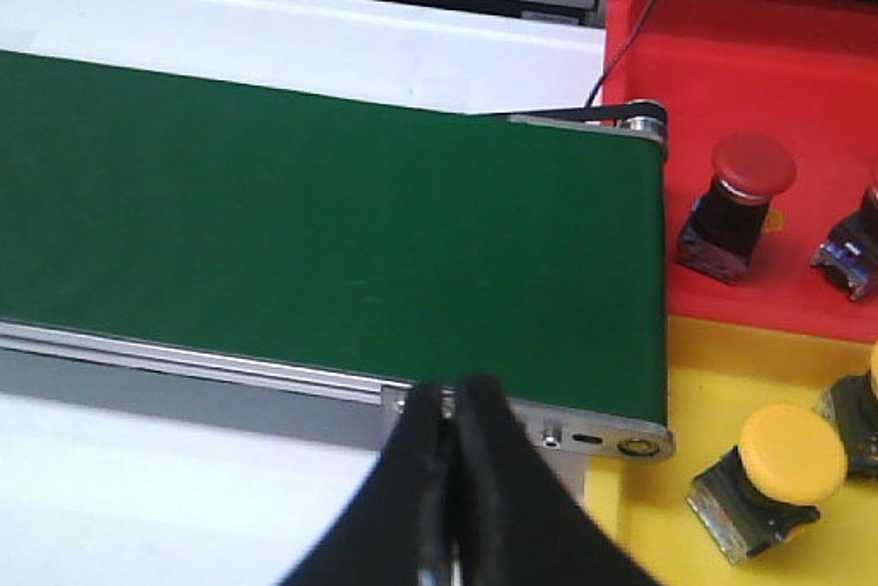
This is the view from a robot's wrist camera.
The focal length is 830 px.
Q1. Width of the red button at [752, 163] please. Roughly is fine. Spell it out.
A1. Thirty-seven millimetres.

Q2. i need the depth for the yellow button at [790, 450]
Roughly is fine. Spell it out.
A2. Three hundred two millimetres.

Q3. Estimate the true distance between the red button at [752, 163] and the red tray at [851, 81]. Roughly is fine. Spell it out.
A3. One hundred ninety-nine millimetres.

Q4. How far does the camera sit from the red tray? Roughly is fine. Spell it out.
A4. Five hundred thirty-seven millimetres.

